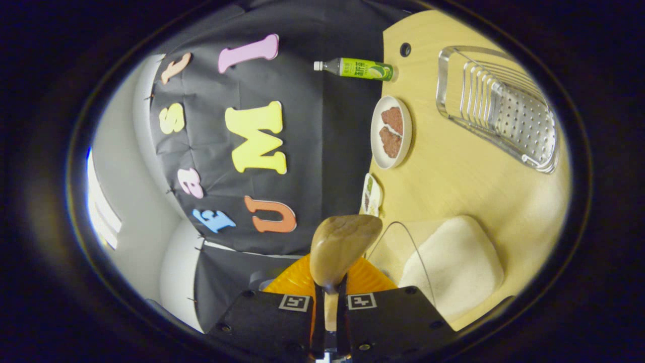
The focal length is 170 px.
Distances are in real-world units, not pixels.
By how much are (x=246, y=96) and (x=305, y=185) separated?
54.7cm

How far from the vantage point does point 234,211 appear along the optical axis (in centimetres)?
93.1

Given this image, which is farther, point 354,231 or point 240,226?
point 240,226

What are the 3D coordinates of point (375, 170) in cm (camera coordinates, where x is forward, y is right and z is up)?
(53.1, 17.7, 5.6)

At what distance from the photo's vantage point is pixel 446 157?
196mm

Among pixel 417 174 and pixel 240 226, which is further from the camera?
pixel 240 226

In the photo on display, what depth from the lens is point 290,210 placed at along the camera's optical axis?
0.883 metres

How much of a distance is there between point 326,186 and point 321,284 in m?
0.684

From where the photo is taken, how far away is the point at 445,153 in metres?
0.197

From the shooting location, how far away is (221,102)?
20.93 inches

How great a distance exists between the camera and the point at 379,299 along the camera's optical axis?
0.059m

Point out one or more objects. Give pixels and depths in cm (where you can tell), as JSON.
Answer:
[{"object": "tabletop", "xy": [453, 166], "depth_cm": 18.0}, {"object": "wooden spoon", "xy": [342, 247], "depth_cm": 7.8}, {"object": "rice container", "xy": [453, 262]}]

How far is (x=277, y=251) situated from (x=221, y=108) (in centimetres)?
111.7

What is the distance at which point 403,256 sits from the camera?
0.311 metres

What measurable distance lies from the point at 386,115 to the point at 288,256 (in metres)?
1.189

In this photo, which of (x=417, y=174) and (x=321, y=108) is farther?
(x=321, y=108)

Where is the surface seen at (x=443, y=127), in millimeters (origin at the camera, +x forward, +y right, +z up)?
(190, 193, 106)

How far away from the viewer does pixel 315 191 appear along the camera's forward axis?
790mm
